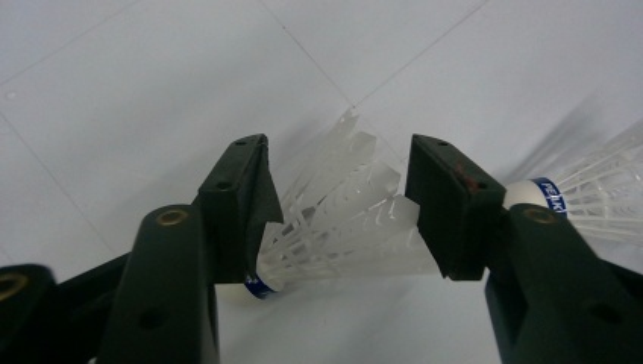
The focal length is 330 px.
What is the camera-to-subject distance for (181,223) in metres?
0.074

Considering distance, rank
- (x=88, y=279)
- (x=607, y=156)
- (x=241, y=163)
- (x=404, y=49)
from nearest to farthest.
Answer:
1. (x=88, y=279)
2. (x=241, y=163)
3. (x=607, y=156)
4. (x=404, y=49)

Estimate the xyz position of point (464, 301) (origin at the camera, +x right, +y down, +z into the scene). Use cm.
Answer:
(6.3, 5.2, 14.3)

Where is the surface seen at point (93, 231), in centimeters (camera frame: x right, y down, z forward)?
(-9.2, 2.0, 13.1)

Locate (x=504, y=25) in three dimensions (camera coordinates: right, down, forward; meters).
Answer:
(0.096, -0.082, 0.170)

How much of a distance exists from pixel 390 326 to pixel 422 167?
0.251 ft

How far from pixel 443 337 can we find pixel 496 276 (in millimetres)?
79

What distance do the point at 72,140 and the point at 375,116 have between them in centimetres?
13.2

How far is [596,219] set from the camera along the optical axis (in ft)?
0.415

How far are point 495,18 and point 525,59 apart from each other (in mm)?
27

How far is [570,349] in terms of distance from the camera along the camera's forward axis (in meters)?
0.046

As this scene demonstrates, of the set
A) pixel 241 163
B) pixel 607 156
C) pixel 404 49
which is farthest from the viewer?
pixel 404 49

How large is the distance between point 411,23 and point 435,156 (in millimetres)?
104

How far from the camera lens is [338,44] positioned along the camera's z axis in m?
0.158

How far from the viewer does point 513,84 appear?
0.540ft

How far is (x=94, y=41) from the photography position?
0.145m

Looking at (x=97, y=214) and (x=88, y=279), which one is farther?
(x=97, y=214)

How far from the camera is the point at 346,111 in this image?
152 mm

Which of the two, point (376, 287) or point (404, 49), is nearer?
point (376, 287)

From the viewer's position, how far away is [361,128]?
5.95 inches

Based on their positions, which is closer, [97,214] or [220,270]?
[220,270]

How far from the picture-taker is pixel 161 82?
145mm

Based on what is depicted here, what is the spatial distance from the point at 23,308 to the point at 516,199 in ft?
0.506
